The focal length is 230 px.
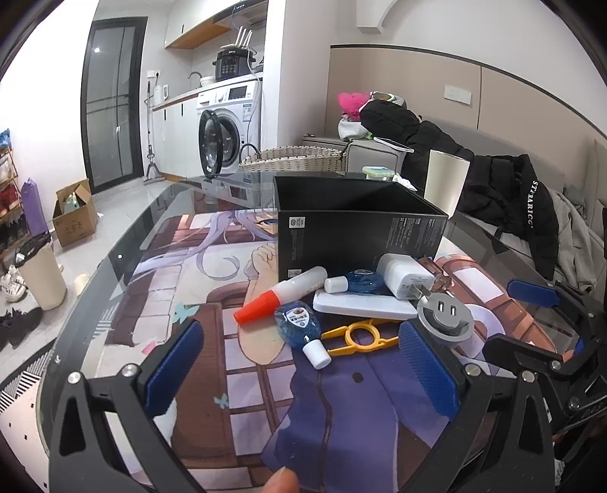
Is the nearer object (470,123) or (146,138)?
(470,123)

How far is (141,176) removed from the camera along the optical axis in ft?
7.05

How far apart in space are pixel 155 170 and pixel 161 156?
20.4 centimetres

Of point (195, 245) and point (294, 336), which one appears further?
point (195, 245)

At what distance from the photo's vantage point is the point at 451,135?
3.404ft

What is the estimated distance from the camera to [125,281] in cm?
20.3

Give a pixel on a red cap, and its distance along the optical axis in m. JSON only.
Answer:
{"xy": [260, 306], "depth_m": 0.175}

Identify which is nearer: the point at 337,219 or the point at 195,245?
the point at 337,219

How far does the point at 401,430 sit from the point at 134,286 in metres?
0.27

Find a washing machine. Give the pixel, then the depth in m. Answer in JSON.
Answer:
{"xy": [228, 124], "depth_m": 1.247}

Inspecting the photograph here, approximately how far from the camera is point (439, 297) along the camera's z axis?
18.4 cm

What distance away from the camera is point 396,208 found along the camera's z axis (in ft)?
0.99

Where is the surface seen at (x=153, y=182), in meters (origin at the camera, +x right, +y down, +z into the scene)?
(-1.695, -0.801, 2.181)

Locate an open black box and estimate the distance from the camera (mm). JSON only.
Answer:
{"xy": [360, 234], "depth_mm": 204}

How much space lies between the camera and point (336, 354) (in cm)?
15.4

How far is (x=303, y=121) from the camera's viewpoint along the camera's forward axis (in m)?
1.29

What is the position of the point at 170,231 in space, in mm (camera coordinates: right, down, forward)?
(-192, -30, 300)

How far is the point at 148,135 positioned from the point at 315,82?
6.514ft

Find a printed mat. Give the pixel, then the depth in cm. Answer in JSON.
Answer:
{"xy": [235, 341], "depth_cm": 16.1}

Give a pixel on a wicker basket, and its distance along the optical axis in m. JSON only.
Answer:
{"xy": [300, 157], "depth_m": 0.919}

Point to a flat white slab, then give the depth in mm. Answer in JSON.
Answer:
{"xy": [364, 305], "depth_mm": 176}

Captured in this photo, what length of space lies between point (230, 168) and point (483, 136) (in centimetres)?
157.6

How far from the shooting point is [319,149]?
3.903 feet
